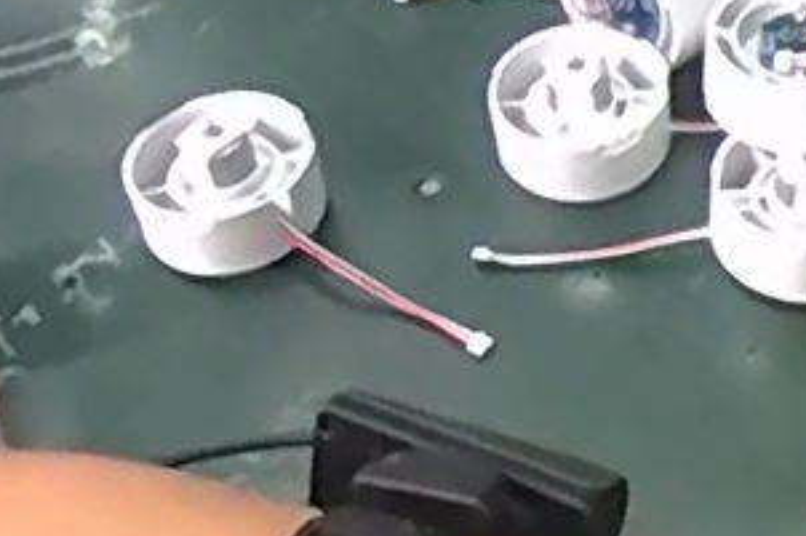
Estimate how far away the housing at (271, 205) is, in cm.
43.5
